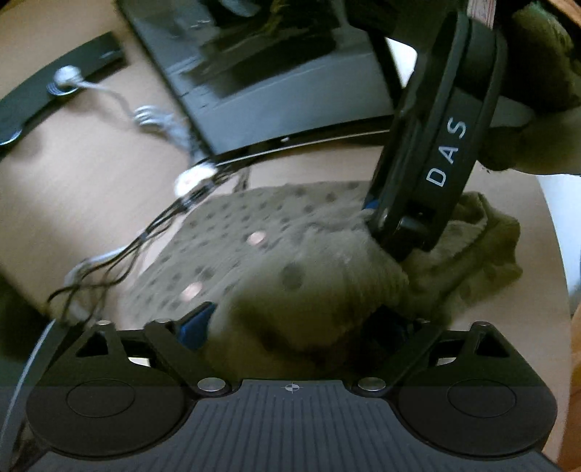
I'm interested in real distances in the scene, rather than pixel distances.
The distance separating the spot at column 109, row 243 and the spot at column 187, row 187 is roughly 0.170 meters.
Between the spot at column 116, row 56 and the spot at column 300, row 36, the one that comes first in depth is the spot at column 300, row 36.
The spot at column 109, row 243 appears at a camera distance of 0.383 meters.
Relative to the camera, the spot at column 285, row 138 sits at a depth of 0.388 meters.
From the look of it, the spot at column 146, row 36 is 0.309 meters from the camera.
